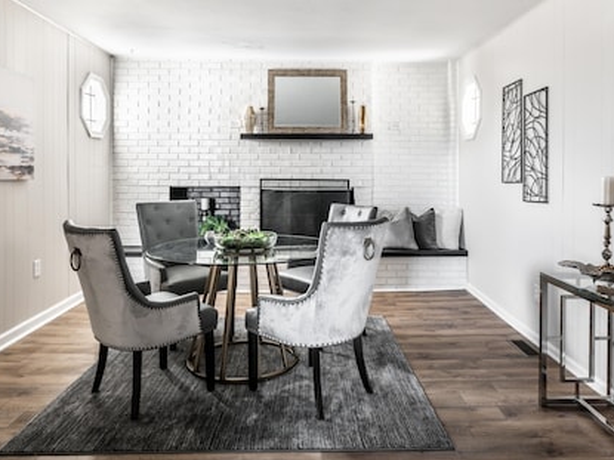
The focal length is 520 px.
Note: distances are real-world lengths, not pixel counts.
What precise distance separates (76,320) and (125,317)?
202 cm

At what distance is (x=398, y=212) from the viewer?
18.5 feet

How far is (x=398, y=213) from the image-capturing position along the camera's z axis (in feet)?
18.3

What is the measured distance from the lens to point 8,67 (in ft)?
11.5

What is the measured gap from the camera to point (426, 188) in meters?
5.70

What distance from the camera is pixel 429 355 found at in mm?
3420

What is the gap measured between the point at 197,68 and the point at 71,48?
139 cm

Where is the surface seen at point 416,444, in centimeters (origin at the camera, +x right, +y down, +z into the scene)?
(47, 92, 228)

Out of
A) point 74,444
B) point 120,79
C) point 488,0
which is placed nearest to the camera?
point 74,444

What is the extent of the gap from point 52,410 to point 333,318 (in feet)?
4.77

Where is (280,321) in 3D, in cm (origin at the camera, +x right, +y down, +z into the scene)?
(-13, 45, 255)

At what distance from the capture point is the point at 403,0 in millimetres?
3598

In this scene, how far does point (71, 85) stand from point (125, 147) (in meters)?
1.10

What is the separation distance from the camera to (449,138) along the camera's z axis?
569 centimetres

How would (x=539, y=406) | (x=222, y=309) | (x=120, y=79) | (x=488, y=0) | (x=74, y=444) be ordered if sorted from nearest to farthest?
(x=74, y=444)
(x=539, y=406)
(x=488, y=0)
(x=222, y=309)
(x=120, y=79)

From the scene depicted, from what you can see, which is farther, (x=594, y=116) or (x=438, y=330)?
(x=438, y=330)

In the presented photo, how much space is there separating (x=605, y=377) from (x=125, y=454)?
8.10 feet

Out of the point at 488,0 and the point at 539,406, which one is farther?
the point at 488,0

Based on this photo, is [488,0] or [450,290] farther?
[450,290]

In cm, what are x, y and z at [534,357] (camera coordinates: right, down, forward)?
(145, 81, 339)

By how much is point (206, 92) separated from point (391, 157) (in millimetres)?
2118

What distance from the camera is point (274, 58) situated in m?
5.42

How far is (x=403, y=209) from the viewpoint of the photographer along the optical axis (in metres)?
5.58
